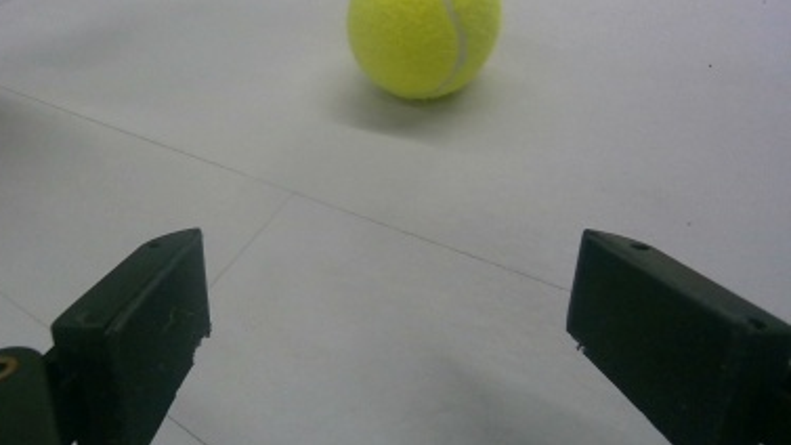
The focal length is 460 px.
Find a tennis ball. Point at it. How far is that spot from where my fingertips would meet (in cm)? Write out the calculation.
Where the fingertips would meet: at (381, 257), depth ~ 11.2 cm
Tennis ball: at (424, 22), depth ~ 17.6 cm
Forward = object depth - fingertip depth = 17.6 - 11.2 = 6.4 cm
Right of the fingertips ~ 2.2 cm
Down from the fingertips ~ -8.7 cm
Straight-line distance = sqrt(forward**2 + right**2 + down**2) = sqrt(6.4**2 + 2.2**2 + (-8.7)**2) = 11.0 cm
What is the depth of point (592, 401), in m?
0.122
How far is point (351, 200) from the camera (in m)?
0.182
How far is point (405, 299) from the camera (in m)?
0.150
